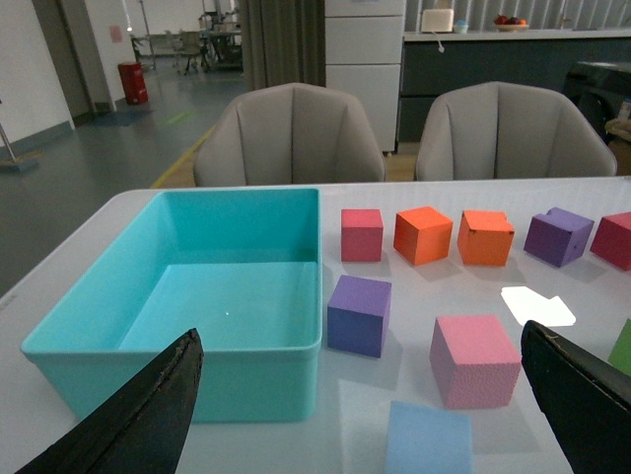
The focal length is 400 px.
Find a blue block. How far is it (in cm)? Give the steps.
Position in the image: (428, 438)
Edges: (387, 437), (470, 437)
Size in the image = 470 - 387 = 83 px
Actual size: about 5.8 cm
Depth = focal length * actual size / size in the image = 400 * 5.8 / 83 = 28.0 cm
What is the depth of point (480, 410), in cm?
36.2
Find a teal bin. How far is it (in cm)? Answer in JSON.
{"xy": [222, 262], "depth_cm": 58.1}
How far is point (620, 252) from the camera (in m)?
0.54
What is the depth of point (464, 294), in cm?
51.2
